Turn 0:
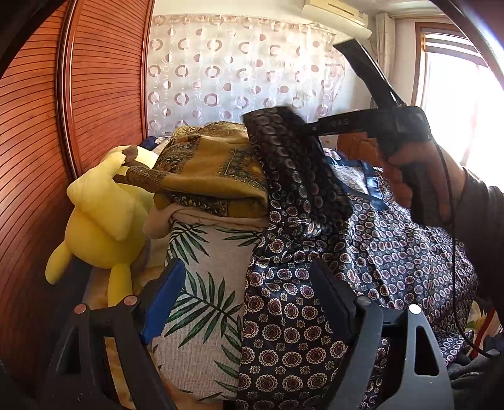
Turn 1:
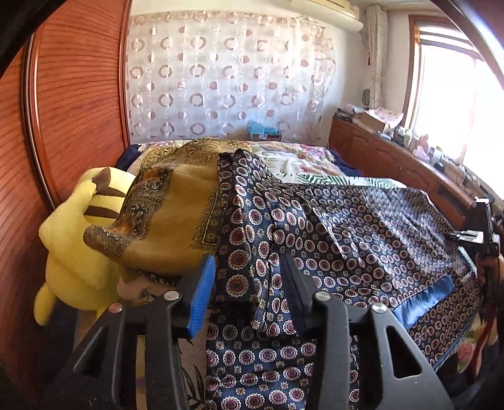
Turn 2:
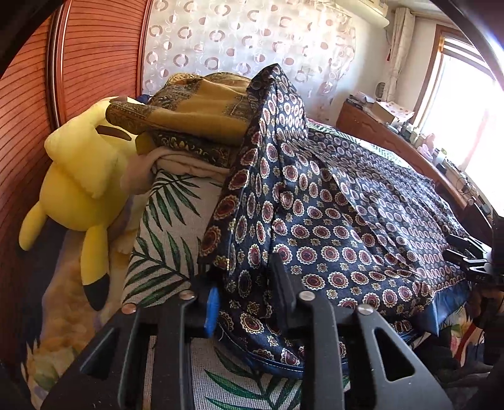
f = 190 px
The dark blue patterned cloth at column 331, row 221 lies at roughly six inches from the camera.
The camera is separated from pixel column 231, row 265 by four inches.
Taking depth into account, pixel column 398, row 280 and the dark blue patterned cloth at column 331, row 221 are three inches apart.
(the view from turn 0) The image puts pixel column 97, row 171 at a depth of thirteen inches.
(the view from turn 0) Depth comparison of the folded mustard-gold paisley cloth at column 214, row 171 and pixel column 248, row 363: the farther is the folded mustard-gold paisley cloth at column 214, row 171.
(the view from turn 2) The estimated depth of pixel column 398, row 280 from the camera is five inches.
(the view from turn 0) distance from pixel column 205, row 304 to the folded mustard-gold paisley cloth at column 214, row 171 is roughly six inches
